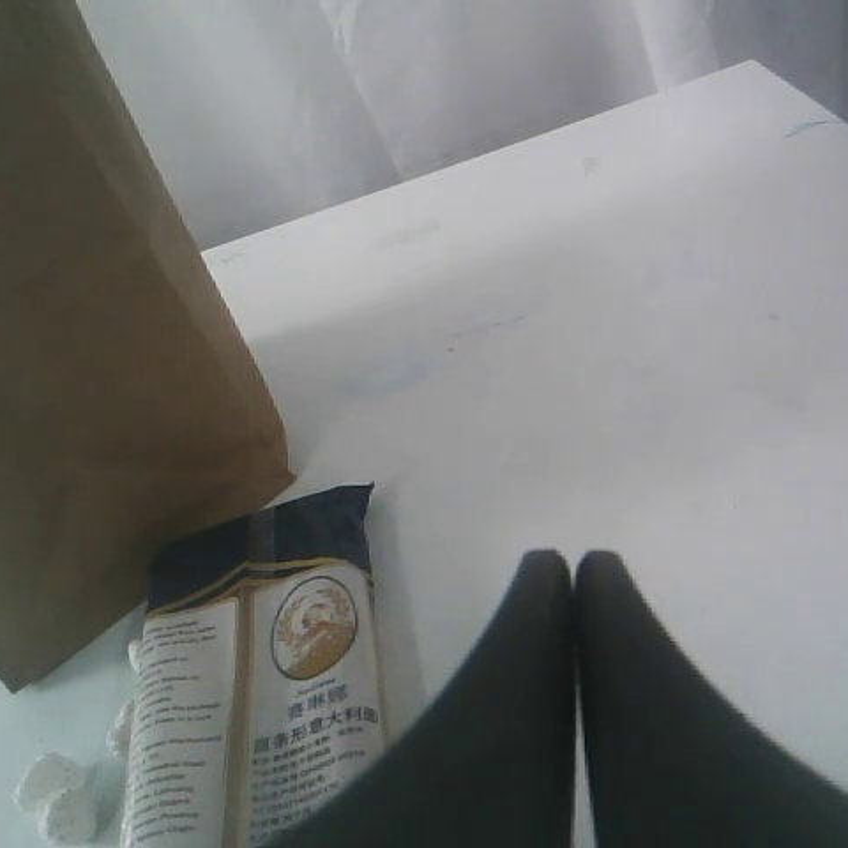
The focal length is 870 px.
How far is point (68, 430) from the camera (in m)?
0.34
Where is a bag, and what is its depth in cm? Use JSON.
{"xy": [138, 433], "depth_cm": 36.3}
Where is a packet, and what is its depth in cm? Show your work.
Location: (257, 723)
Edge pixels: (142, 666), (378, 666)
Size in the image = 378 - 142 = 236 px
Physical size ≈ 8.3 cm
Distance = focal length · physical size / size in the image = 870 · 8.3 / 236 = 30.6 cm
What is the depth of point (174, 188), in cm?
72.0
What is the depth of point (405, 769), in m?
0.07
